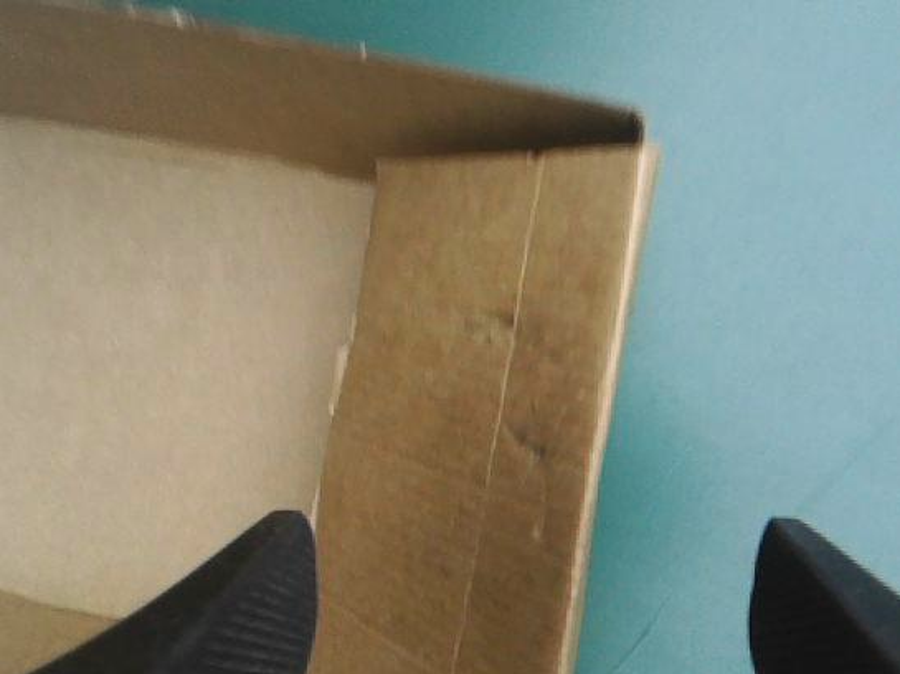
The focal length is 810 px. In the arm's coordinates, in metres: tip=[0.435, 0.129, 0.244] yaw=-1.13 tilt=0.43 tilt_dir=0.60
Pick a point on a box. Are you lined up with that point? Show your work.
Box: at (312, 280)
Where the gripper would land: (550, 514)
Error right in the image ~ -0.087 m
Error up in the image ~ 0.068 m
Image right, in the arm's axes = (cos(yaw), sin(yaw)) = (cos(-1.13), sin(-1.13)) = (0.427, -0.904)
Image up, in the arm's axes = (-sin(yaw), cos(yaw)) = (0.904, 0.427)
Move = error right * image right + error up * image up = -0.087 * (0.427, -0.904) + 0.068 * (0.904, 0.427) = (0.024, 0.108) m
New position = tip + move = (0.435, 0.129) + (0.024, 0.108) = (0.459, 0.237) m
Length of the move = sqrt(0.024**2 + 0.108**2) = 0.111 m
Lined up (within 0.02 m)? 0.111 >= 0.02, so no
